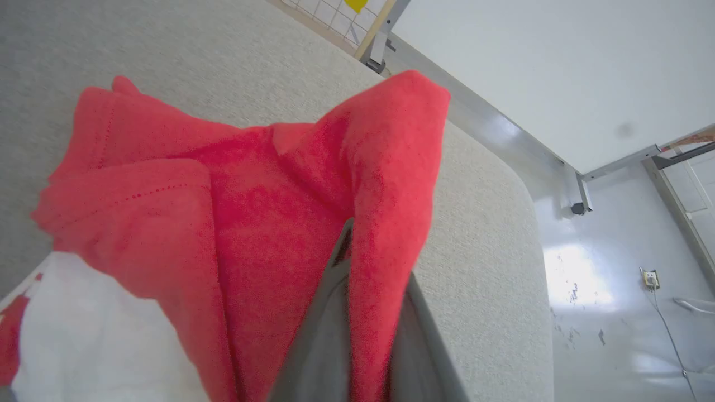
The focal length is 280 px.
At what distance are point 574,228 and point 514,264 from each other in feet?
3.860

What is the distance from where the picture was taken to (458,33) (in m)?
0.871

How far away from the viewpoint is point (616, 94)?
2.984ft

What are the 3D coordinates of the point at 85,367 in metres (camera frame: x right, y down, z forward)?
(-0.128, 0.078, 0.122)

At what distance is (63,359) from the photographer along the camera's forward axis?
0.120 metres

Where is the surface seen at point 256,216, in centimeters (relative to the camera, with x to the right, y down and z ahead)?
(-5.2, 0.9, 14.3)

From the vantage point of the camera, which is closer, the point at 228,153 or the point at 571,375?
the point at 228,153

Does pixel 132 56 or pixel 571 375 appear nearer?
pixel 132 56

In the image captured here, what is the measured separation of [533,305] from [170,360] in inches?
13.73

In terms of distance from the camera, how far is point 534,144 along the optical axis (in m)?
1.277

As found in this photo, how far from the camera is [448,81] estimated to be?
103.0 centimetres

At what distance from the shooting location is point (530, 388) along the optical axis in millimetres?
260

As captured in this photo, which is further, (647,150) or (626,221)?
(626,221)

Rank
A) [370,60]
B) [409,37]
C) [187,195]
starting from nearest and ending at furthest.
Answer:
[187,195] < [370,60] < [409,37]

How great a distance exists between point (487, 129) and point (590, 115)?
14.08 inches

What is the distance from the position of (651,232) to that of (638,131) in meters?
1.025

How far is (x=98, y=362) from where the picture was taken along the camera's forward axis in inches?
4.86

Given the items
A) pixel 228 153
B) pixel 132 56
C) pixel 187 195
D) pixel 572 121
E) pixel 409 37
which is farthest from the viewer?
pixel 572 121

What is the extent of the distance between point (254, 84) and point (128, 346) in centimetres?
19.6

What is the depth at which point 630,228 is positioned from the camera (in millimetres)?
1474

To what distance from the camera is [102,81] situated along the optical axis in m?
0.171

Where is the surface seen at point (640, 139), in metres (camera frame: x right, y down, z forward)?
(1.095, -0.235, 1.029)

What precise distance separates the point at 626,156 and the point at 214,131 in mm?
1527
